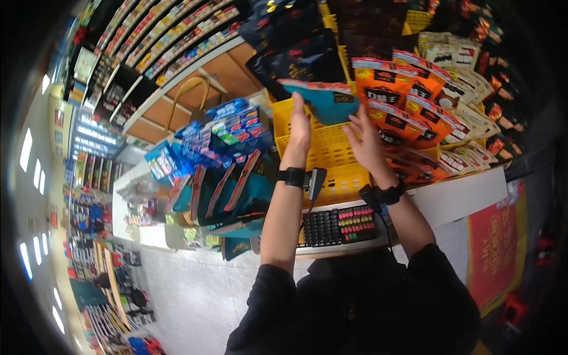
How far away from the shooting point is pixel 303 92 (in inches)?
14.63

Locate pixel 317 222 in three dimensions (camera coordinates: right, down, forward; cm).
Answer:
(8.3, 13.5, 55.3)

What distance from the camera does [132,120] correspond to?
1.702 meters

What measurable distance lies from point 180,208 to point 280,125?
0.435 meters

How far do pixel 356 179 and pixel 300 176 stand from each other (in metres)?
0.362

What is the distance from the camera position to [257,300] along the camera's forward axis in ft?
0.843

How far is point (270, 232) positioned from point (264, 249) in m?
0.036

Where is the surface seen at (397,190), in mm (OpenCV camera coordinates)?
(213, 23, 318)

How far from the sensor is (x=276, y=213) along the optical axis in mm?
352

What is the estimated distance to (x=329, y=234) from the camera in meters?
0.533

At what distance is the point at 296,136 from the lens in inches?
14.07

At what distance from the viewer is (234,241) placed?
637 millimetres

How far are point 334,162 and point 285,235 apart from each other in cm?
36.3

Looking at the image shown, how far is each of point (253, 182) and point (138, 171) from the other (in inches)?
64.25

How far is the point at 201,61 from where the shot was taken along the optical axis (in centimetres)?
129.6

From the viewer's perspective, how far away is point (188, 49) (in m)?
1.173

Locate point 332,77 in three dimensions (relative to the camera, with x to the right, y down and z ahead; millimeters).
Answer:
(131, -319, 498)

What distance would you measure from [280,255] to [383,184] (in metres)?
0.248
